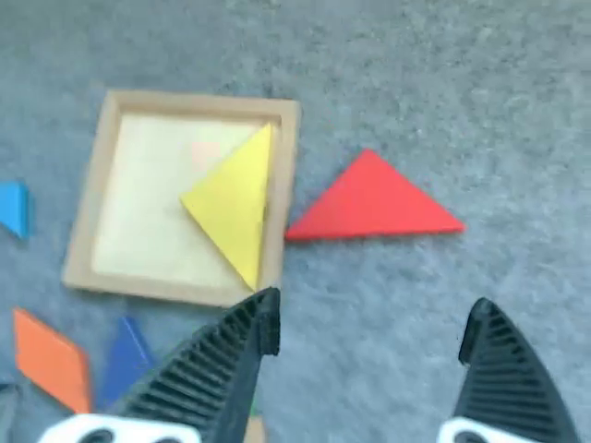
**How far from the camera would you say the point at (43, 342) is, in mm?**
225

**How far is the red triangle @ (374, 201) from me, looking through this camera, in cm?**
22.6

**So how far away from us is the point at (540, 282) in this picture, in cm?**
21.4

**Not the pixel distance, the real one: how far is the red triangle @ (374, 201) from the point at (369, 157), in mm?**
27

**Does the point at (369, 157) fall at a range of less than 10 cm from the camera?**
No.

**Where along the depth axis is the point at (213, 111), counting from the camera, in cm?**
25.1

